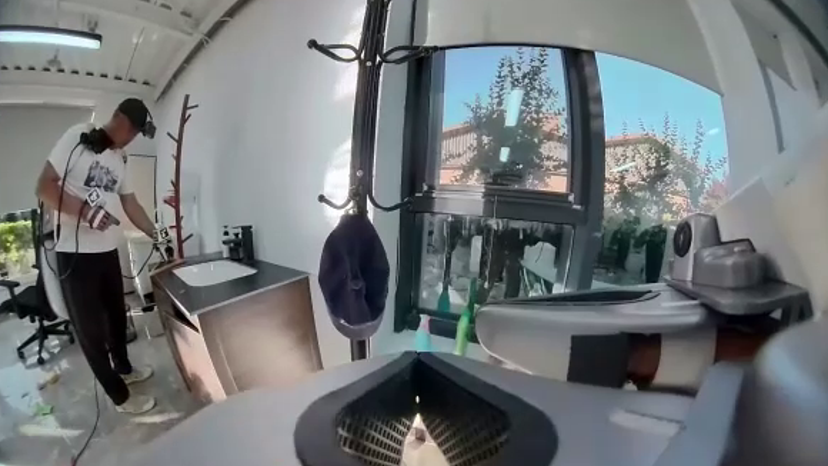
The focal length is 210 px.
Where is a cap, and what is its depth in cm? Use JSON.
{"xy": [354, 275], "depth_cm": 32.6}
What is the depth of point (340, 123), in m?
0.697
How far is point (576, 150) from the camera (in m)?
0.685
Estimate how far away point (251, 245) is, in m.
0.918
